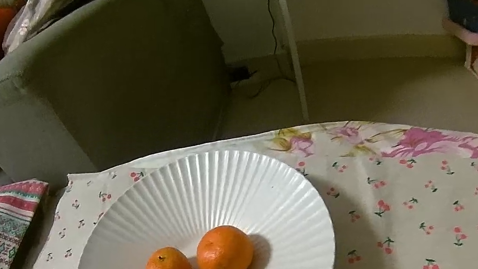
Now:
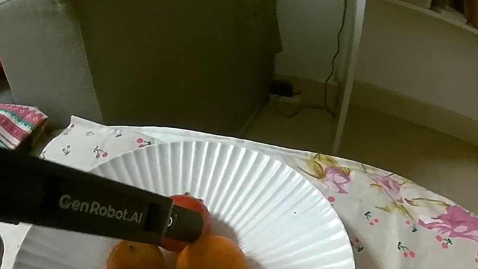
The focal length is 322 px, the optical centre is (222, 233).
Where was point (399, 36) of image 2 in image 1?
out of view
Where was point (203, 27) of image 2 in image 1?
[147, 54]
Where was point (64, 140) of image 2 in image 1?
[71, 197]
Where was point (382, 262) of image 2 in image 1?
[358, 200]
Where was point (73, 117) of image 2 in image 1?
[69, 175]
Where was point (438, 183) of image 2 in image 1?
[410, 106]
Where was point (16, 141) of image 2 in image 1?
[30, 213]
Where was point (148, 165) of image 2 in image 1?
[148, 193]
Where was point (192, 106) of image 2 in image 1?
[164, 125]
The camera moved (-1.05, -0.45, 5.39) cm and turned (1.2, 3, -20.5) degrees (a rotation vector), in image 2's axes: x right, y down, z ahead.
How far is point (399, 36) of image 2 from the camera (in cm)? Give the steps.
Match in image 1: out of view, so can't triangulate
Estimated depth ≈ 77.7 cm
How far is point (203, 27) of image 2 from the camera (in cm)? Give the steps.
Match in image 1: (147, 54)
Lens distortion: too large to triangulate
Estimated depth ≈ 43.9 cm
